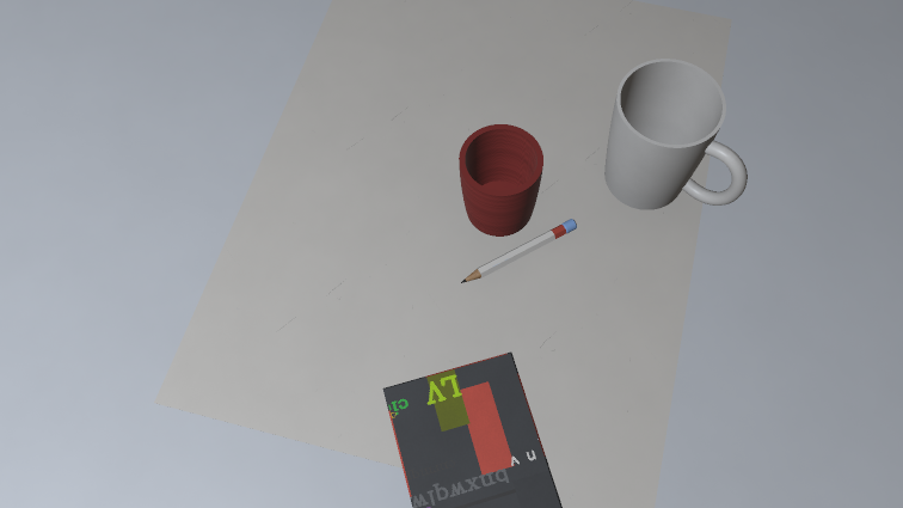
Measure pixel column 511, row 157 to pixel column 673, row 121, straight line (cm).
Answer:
12.3
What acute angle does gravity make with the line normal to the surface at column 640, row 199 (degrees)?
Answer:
85
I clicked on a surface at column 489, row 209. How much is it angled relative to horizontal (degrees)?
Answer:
88
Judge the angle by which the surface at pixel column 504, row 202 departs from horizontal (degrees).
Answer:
90
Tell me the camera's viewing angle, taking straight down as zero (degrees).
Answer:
26
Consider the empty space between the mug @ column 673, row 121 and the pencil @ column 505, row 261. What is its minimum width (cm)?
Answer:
3.9
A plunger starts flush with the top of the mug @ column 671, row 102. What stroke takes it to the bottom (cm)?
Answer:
8.6
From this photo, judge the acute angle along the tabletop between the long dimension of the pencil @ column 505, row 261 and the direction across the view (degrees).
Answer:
29
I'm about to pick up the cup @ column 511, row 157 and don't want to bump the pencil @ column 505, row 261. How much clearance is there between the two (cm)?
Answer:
1.2
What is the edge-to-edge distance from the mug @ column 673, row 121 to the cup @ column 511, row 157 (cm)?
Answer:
5.1
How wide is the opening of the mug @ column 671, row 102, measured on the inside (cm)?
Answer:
6.6
